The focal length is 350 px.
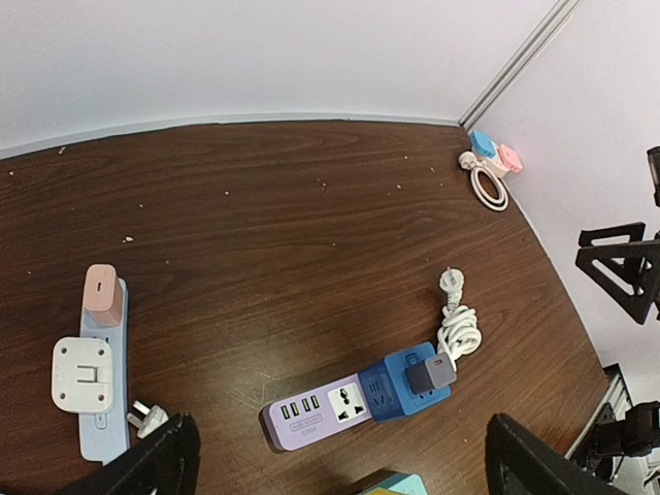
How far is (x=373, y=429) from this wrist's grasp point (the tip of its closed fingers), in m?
0.30

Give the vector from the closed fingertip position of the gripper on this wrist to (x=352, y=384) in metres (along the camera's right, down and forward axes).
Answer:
(0.013, 0.076, 0.245)

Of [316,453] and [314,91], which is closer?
[316,453]

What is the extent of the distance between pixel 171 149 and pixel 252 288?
23.2 centimetres

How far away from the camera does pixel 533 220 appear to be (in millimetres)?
732

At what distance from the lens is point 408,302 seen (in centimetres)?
45.6

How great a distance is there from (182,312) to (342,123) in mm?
429

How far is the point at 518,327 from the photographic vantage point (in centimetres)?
52.2

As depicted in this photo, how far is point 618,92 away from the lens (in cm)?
48.9

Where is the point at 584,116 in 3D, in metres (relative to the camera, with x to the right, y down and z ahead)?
(0.522, -0.300, 0.570)

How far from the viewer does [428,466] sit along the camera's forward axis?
0.35 m

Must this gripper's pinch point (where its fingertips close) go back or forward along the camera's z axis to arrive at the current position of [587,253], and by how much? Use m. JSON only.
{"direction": "forward", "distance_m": 0.140}

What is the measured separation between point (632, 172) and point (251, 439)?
78.3 centimetres

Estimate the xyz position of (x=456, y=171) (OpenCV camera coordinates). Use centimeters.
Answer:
(23.8, -17.3, 66.2)

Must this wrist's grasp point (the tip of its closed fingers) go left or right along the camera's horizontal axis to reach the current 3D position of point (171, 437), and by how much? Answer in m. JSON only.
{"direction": "left", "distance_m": 0.046}

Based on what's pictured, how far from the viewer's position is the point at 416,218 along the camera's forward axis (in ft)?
1.78

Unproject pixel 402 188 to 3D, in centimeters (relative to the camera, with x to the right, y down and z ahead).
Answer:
(10.7, -11.5, 56.5)

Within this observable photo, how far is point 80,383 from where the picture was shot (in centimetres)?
22.4

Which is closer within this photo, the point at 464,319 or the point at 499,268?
the point at 464,319

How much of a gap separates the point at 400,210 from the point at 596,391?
0.55m

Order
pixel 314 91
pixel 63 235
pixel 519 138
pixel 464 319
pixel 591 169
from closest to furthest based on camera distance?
pixel 63 235 → pixel 464 319 → pixel 314 91 → pixel 591 169 → pixel 519 138

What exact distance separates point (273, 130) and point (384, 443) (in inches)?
18.35

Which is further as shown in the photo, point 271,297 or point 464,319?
point 464,319

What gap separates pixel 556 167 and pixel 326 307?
61.9 cm

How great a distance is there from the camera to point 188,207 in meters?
0.40

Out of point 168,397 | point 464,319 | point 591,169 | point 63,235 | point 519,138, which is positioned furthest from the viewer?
point 519,138

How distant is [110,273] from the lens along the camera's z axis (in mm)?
255
